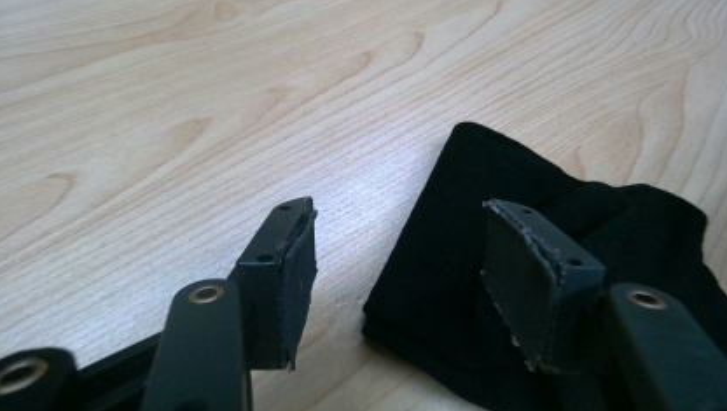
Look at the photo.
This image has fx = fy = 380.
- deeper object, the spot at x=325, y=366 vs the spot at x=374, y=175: the spot at x=374, y=175
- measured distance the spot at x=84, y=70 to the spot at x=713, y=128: 30 cm
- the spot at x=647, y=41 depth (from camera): 22 cm
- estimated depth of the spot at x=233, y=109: 15 cm
